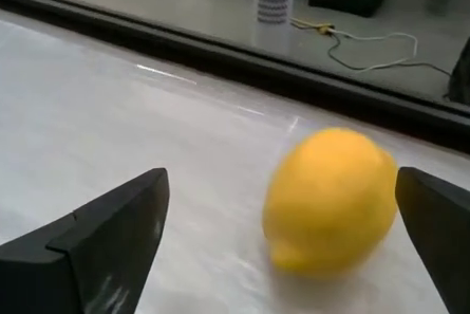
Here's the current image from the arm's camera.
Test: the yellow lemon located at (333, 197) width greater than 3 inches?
nope

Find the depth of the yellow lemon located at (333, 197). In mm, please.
126 millimeters

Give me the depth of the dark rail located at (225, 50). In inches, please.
10.0 inches

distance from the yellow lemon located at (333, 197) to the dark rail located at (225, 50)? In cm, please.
16.1 centimeters

